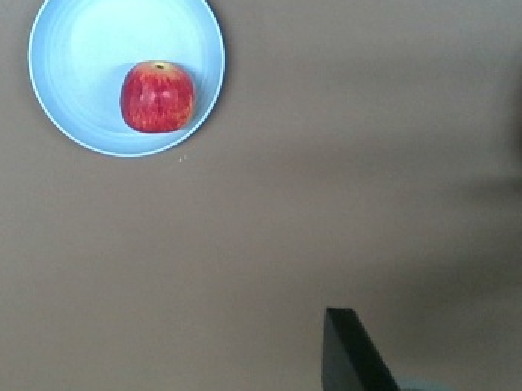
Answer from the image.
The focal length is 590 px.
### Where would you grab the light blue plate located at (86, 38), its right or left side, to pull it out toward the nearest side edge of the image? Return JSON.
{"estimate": "left"}

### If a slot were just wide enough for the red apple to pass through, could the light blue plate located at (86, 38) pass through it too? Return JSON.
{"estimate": "no"}

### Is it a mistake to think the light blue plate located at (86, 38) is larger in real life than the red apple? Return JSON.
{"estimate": "no"}

